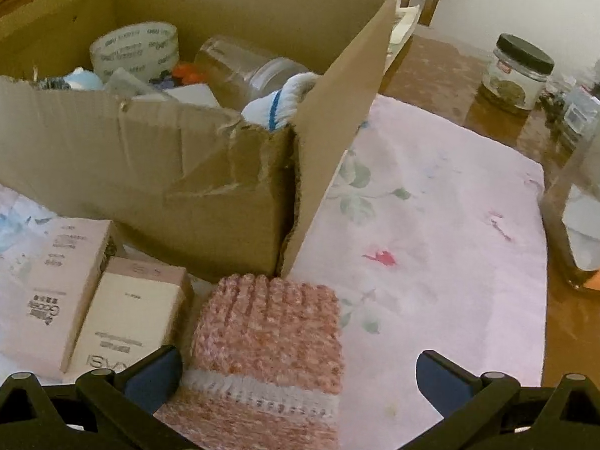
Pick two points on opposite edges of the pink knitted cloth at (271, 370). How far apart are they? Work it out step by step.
True span ~ 5.9 cm
Opposite edges: (189, 365), (342, 375)
Apparent span = sqrt((342 - 189)**2 + (375 - 365)**2) = 153 px
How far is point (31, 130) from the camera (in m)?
0.13
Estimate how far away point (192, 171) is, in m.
0.12
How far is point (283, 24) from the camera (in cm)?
26.1
